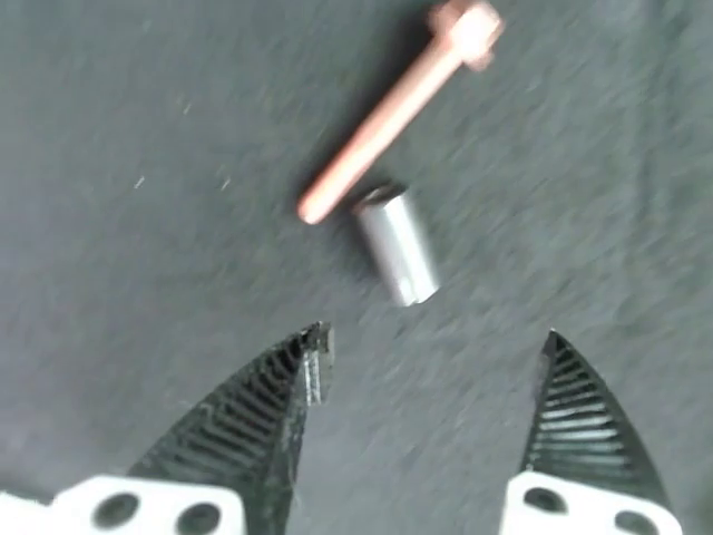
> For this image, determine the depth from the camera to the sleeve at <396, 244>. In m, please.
0.169 meters
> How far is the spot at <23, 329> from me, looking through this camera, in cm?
19.0 centimeters
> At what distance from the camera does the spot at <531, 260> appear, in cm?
18.5 centimeters
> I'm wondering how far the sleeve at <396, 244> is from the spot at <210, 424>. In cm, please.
9.2 centimeters
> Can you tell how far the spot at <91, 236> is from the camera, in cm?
17.6 centimeters
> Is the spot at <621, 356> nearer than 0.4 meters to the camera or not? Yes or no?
Yes
